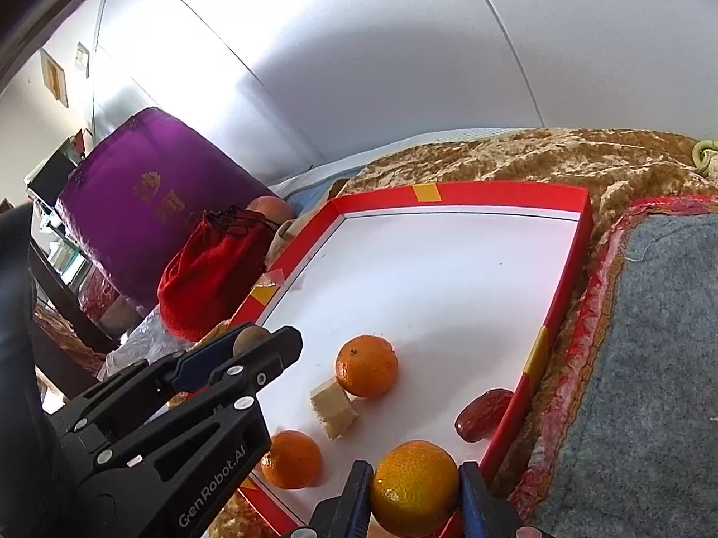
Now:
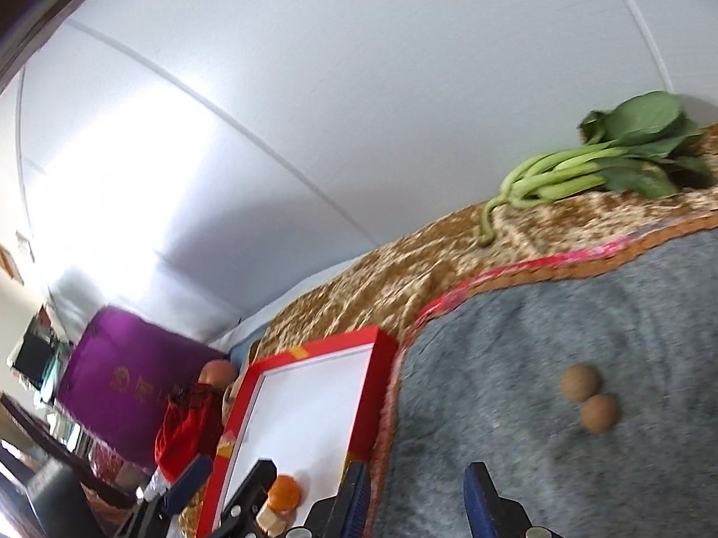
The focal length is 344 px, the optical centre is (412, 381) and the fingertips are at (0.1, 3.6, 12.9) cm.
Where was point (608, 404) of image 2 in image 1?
out of view
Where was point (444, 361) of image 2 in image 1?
[686, 264]
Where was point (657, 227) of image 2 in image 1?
out of view
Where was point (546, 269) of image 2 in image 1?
out of view
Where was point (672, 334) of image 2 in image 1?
out of view
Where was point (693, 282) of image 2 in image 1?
out of view
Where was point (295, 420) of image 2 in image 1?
[389, 276]
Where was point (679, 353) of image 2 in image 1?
out of view
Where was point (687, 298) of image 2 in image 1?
out of view
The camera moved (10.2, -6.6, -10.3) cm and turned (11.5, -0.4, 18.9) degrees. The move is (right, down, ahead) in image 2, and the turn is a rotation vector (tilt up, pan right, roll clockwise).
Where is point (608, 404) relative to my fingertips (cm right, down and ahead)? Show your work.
Match in image 1: out of view, so can't triangulate
Estimated depth ~ 16.1 cm
Right of the camera ~ 10.4 cm
Down from the camera ~ 1.2 cm
From the fingertips = (right, down, depth) - fingertips = (10.4, 1.2, 16.1) - (0.1, 3.6, 12.9) = (10.3, -2.4, 3.2) cm
Between the fingers? no
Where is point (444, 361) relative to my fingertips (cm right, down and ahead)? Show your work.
Match in image 1: (686, 264)
Lens distortion: too large to triangulate
Estimated depth ~ 25.0 cm
Right of the camera = (x - centre x) * depth / focal length = (444 - 412) * 25.0 / 344 = 2.3 cm
Down from the camera = (y - centre y) * depth / focal length = (361 - 381) * 25.0 / 344 = -1.5 cm
From the fingertips = (right, down, depth) - fingertips = (2.3, -1.5, 25.0) - (0.1, 3.6, 12.9) = (2.2, -5.1, 12.1) cm
Between the fingers? no
